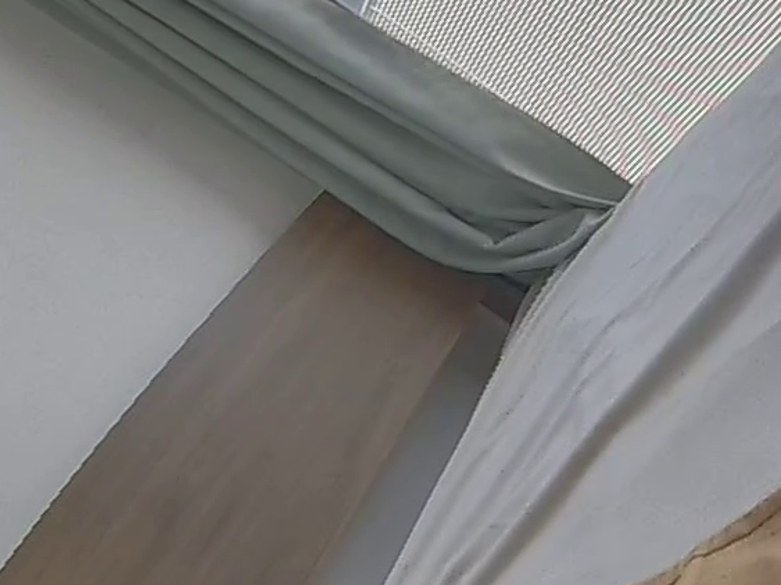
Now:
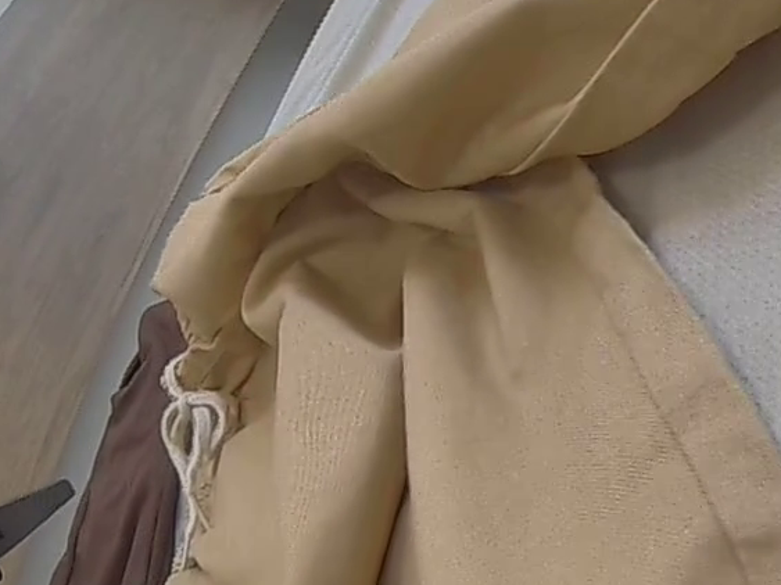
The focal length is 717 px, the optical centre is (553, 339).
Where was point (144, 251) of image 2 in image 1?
[308, 584]
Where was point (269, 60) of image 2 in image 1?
[440, 402]
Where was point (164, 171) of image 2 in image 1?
[334, 505]
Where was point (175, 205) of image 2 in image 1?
[342, 542]
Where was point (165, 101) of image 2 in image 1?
[340, 435]
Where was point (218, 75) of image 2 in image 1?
[391, 412]
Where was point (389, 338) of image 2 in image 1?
out of view
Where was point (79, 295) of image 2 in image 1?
out of view
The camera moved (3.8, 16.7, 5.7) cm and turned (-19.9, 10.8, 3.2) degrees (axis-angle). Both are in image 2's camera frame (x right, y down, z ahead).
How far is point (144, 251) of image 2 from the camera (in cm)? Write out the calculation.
In image 1: (308, 584)
Lens distortion: too large to triangulate
Depth by eye ~ 94.9 cm
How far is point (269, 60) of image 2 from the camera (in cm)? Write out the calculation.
In image 1: (440, 402)
Lens distortion: too large to triangulate
Depth by eye ~ 114.3 cm
